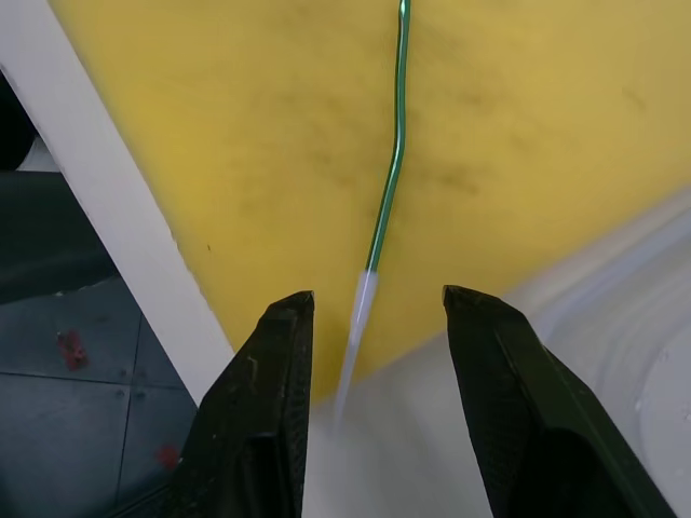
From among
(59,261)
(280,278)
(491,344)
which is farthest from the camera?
(59,261)

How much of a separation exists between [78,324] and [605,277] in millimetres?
963

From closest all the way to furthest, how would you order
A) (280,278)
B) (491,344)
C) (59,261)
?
(491,344)
(280,278)
(59,261)

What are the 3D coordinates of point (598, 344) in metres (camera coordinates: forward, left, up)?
(0.130, -0.079, -0.028)

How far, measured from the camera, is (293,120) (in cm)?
12.5

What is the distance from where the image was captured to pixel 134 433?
84.2cm

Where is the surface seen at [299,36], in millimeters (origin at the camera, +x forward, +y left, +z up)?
(127, 15, 68)

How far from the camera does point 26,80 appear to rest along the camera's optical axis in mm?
133

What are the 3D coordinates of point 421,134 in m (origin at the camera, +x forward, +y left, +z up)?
(0.126, -0.023, 0.037)

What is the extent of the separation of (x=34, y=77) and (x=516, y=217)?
15.9 centimetres

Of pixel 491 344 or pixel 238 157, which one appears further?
pixel 238 157

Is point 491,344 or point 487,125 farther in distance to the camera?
point 487,125

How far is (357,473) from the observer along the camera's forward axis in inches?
4.86

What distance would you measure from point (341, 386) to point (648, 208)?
11.1cm

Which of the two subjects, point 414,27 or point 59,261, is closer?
point 414,27

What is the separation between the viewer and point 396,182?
0.12 meters

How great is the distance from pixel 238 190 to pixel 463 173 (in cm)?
6.7

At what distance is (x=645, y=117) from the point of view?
0.437 feet

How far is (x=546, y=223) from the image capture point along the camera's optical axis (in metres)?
0.13

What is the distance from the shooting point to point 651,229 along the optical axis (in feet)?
0.43

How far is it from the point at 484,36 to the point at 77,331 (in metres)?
0.96

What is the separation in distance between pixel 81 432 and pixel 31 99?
92.3cm

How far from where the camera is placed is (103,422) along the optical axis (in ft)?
2.76
